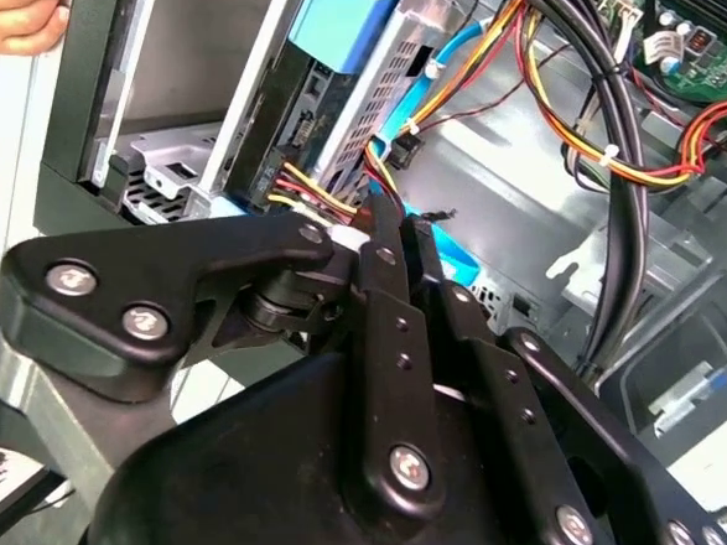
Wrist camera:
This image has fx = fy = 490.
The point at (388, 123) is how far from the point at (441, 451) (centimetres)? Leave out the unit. 19.5
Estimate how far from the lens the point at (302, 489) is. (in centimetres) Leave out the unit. 6.3
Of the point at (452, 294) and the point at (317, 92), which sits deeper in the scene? point at (317, 92)
